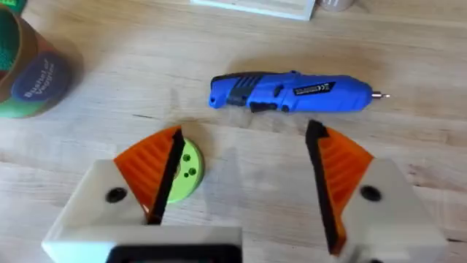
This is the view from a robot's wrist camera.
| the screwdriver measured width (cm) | 5.0 |
